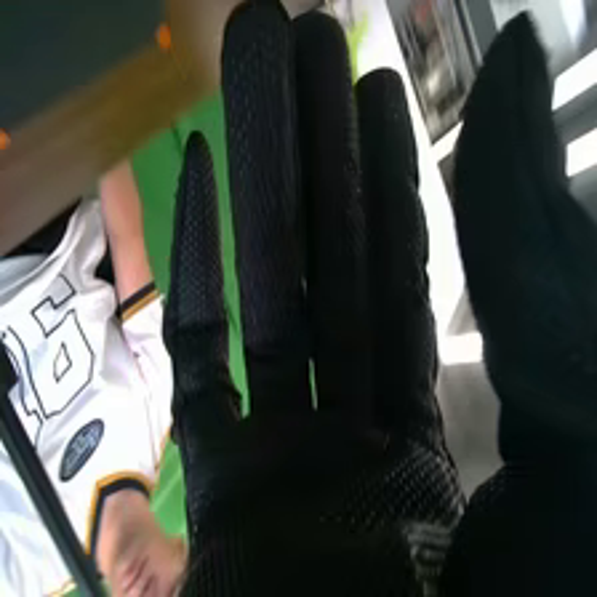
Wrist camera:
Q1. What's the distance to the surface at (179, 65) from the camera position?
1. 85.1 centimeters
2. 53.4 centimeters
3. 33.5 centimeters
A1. 3. 33.5 centimeters

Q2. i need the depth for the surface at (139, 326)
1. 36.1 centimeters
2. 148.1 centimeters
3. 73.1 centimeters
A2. 3. 73.1 centimeters

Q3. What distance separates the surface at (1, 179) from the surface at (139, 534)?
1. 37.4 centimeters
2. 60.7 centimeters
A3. 2. 60.7 centimeters

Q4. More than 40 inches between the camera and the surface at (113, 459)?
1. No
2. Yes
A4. 1. No

